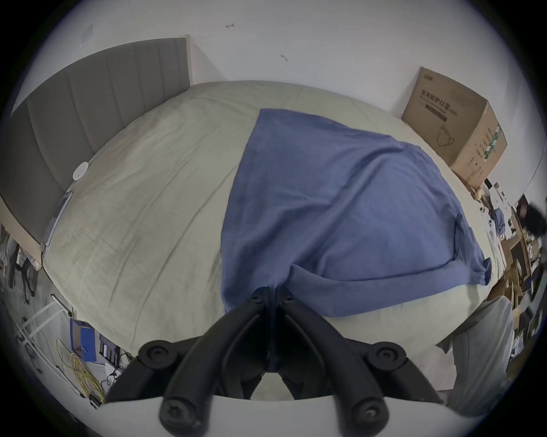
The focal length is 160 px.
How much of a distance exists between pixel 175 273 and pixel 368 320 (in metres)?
0.205

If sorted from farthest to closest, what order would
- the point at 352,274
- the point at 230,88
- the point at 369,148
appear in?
the point at 230,88
the point at 369,148
the point at 352,274

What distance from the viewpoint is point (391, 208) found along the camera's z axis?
0.218 m

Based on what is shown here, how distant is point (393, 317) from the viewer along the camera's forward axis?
5.03 inches

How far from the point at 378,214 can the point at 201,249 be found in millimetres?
239

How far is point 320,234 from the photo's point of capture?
0.171m

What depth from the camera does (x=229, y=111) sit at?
1.200ft

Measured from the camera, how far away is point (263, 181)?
0.710 feet

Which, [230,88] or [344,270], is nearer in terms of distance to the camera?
[344,270]

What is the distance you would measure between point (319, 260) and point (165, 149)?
1.092 feet

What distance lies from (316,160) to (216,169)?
0.163 metres

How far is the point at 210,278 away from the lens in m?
0.141

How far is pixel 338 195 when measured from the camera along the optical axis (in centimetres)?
21.5

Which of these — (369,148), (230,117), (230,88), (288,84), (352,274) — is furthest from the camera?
(288,84)

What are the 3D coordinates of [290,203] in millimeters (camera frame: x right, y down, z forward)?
(21, -19, 195)

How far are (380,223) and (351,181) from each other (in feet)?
0.266

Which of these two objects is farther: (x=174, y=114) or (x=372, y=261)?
(x=174, y=114)

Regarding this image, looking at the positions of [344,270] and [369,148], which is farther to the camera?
[369,148]

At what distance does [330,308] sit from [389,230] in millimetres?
147

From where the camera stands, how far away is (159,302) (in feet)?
0.391

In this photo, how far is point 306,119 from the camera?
1.108 ft

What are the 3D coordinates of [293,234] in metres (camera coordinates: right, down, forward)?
(0.021, 0.016, 0.173)

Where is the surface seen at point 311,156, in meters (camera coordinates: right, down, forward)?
(0.065, -0.108, 0.261)
